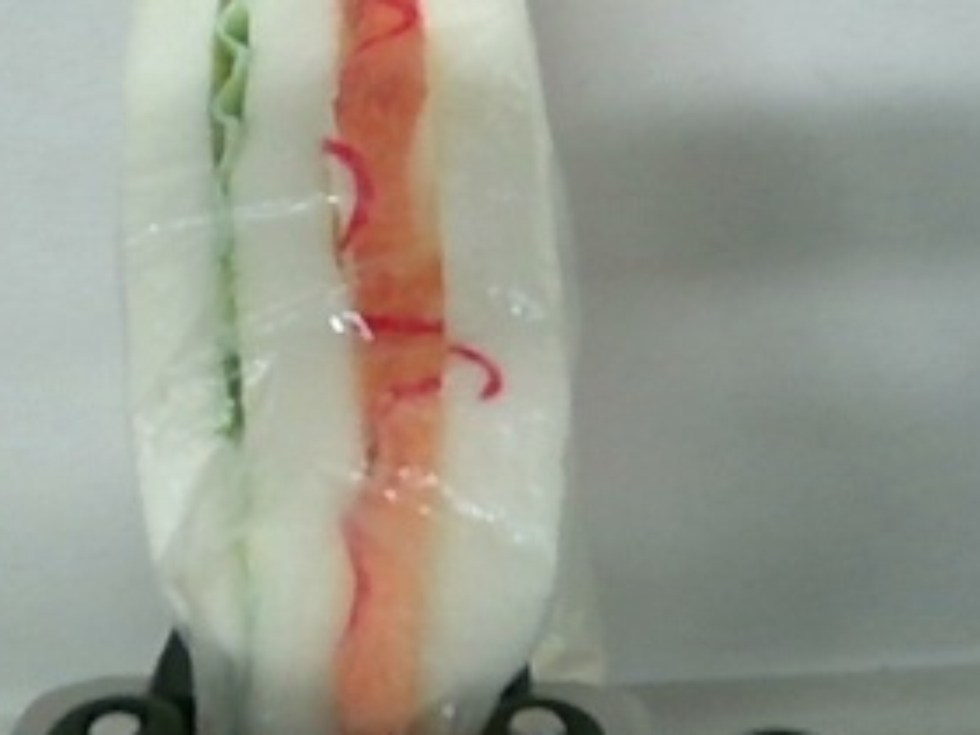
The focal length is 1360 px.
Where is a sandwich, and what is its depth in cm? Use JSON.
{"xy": [344, 383], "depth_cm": 13.3}
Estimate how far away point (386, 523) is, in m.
0.128
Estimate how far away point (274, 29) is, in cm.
15.1
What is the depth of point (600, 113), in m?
0.251
